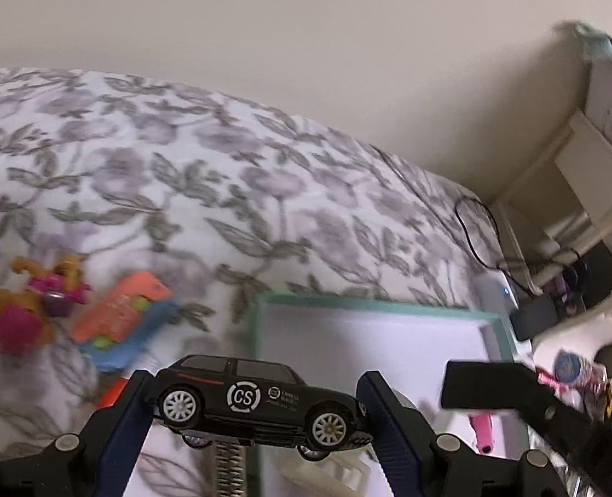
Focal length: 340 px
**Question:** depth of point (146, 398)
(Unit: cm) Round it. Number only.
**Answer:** 9

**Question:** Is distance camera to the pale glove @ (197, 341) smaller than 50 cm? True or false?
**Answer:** not in view

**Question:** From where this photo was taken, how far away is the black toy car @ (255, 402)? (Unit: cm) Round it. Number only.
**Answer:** 9

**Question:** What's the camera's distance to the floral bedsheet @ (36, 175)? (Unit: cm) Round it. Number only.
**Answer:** 23

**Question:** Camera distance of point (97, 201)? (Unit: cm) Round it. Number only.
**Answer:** 24

